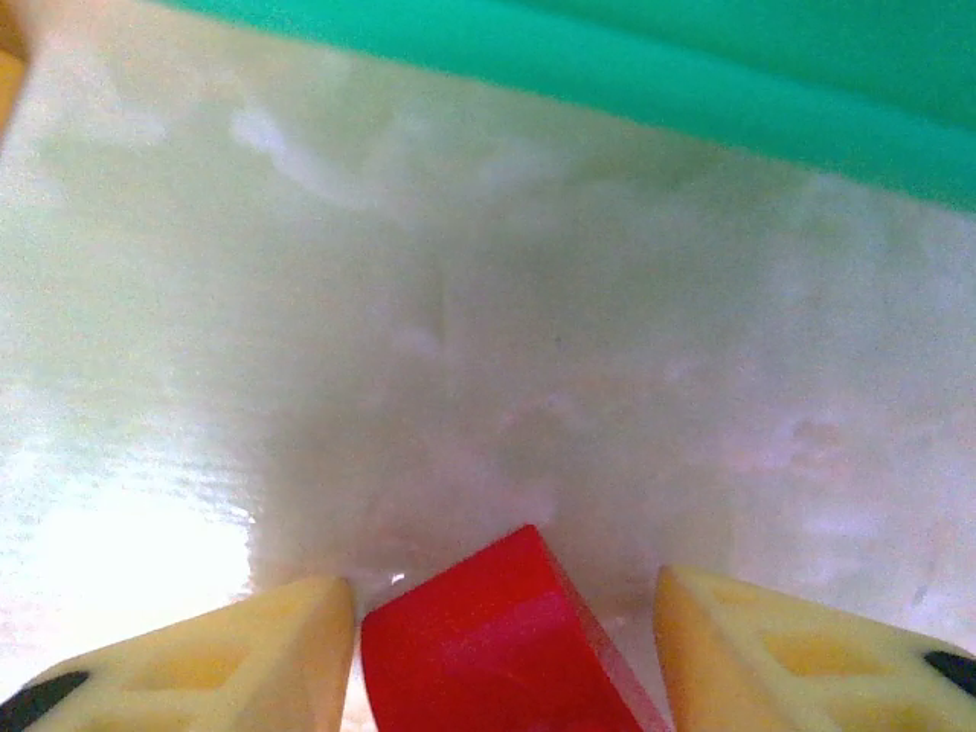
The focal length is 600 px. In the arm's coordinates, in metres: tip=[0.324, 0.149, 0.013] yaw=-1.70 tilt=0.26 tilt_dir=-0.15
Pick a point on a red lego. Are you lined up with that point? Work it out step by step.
Red lego: at (488, 639)
Going straight down, the gripper lands at: (503, 599)
Offset right in the picture: about -0.002 m
Offset up in the picture: about 0.006 m, ignoring height (the point only appears below the landing spot because of the viewpoint)
Picture right, in the arm's axes = (cos(yaw), sin(yaw)) = (cos(-1.70), sin(-1.70)) = (-0.129, -0.992)
Picture up, in the arm's axes = (-sin(yaw), cos(yaw)) = (0.992, -0.129)
Move = offset right * picture right + offset up * picture up = -0.002 * (-0.129, -0.992) + 0.006 * (0.992, -0.129) = (0.006, 0.001) m
New position = tip + move = (0.324, 0.149) + (0.006, 0.001) = (0.330, 0.150) m
Distance to move = sqrt(0.006^2 + 0.001^2) = 0.006 m
Lined up (within 0.02 m)? 0.006 < 0.02, so yes
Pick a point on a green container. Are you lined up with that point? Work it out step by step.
Green container: at (639, 69)
Going straight down, the gripper lands at: (503, 599)
Offset right in the picture: about 0.012 m
Offset up in the picture: about 0.068 m
Picture right, in the arm's axes = (cos(yaw), sin(yaw)) = (cos(-1.70), sin(-1.70)) = (-0.129, -0.992)
Picture up, in the arm's axes = (-sin(yaw), cos(yaw)) = (0.992, -0.129)
Move = offset right * picture right + offset up * picture up = 0.012 * (-0.129, -0.992) + 0.068 * (0.992, -0.129) = (0.066, -0.021) m
New position = tip + move = (0.324, 0.149) + (0.066, -0.021) = (0.390, 0.128) m
Distance to move = sqrt(0.066^2 + (-0.021)^2) = 0.069 m
Lined up (within 0.02 m)? 0.069 >= 0.02, so no
